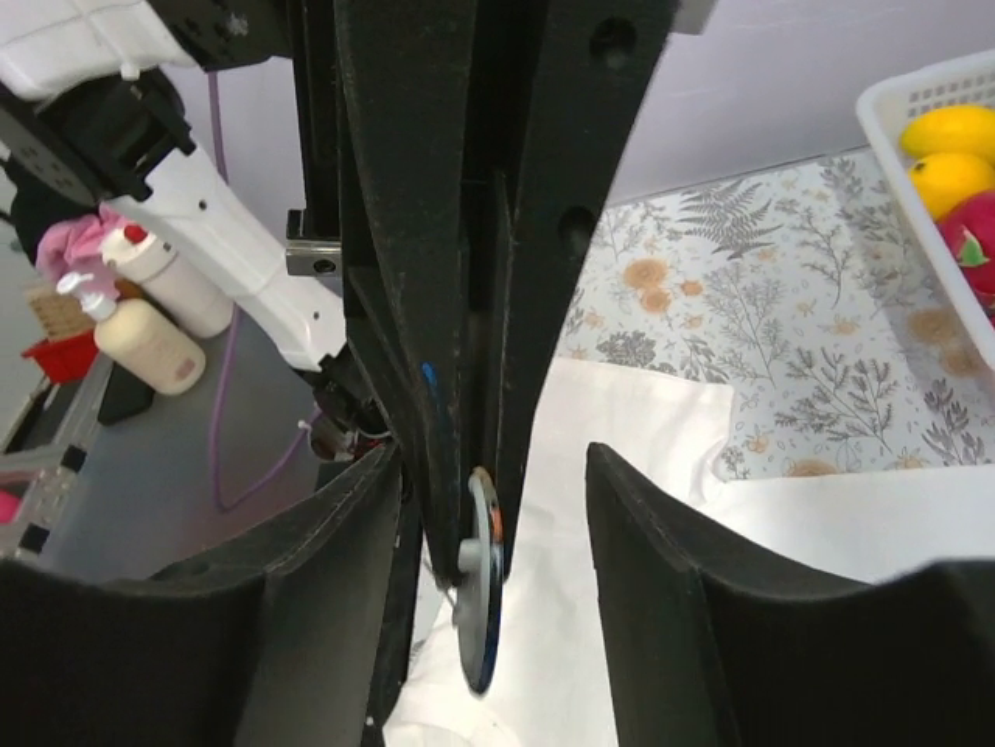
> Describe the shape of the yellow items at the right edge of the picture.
They are rounded and oval.
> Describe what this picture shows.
A black gripper is seen up close above a white cloth on a plant-patterned surface, with a white robot arm and bottles to the left and a white basket of yellow and red fruit-like items to the right.
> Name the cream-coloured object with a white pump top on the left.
A pump bottle
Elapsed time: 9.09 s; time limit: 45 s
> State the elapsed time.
9.09 s
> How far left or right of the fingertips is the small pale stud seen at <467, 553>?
Left: 4 mm.
